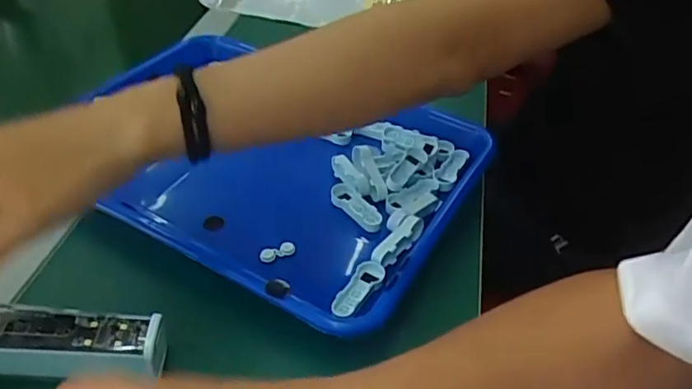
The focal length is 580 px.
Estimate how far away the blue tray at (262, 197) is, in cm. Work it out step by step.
Edge pixels: (85, 96), (414, 276)
True size ≈ 30.3 cm
Size in pixels = √((414 - 85)² + (276 - 96)²) = 375 px
Depth = focal length × true size / size in pixels = 580 × 30.3 / 375 = 46.9 cm
